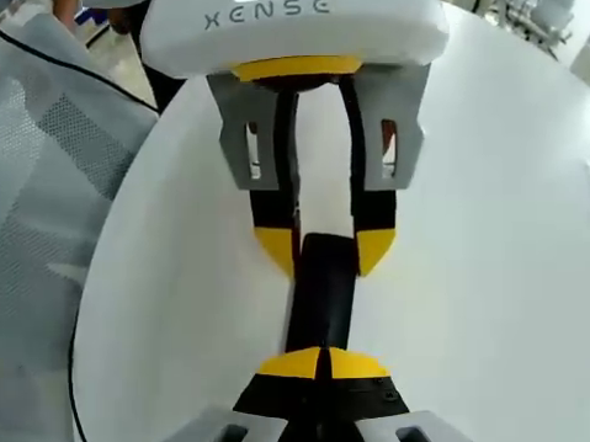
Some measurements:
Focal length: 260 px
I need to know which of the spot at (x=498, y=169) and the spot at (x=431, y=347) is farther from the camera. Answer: The spot at (x=498, y=169).
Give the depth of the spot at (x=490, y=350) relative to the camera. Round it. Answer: Approx. 14cm.
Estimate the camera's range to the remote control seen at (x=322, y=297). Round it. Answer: Approx. 15cm.
